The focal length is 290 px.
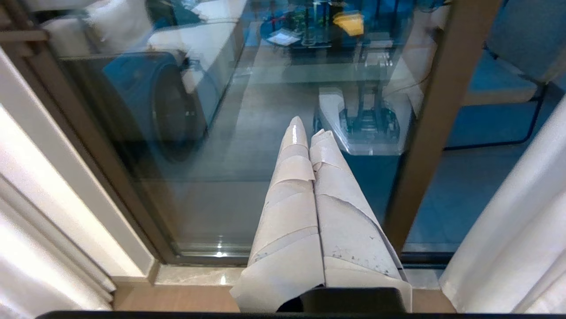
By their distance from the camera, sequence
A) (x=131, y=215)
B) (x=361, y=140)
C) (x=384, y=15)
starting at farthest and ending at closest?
(x=131, y=215), (x=361, y=140), (x=384, y=15)

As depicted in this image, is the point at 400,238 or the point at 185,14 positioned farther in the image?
the point at 400,238

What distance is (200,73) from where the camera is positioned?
2.150 feet

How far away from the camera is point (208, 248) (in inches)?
48.39

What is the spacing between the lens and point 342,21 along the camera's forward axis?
1.804ft

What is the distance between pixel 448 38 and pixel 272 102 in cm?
38.5

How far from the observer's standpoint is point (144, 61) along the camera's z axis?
0.649 metres

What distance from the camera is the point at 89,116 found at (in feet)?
2.432

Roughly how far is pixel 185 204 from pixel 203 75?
20.65 inches

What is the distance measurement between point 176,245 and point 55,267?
0.415 meters

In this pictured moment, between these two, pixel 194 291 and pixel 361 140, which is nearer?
pixel 361 140

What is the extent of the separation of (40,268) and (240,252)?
0.676 meters

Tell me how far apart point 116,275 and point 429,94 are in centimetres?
132.1

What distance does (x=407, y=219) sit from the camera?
36.50 inches

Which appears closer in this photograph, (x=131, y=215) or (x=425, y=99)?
(x=425, y=99)

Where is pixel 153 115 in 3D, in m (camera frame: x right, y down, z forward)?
(-0.350, -0.134, 0.754)

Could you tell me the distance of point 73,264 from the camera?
1016mm

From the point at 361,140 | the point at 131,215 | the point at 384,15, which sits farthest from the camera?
the point at 131,215

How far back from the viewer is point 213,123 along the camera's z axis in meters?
0.758

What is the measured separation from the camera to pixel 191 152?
841 mm

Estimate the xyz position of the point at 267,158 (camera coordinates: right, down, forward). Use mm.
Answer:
(-50, -21, 831)

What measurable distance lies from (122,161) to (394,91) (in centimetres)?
80.1

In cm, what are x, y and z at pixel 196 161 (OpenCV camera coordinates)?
(-26.8, -1.2, 86.2)
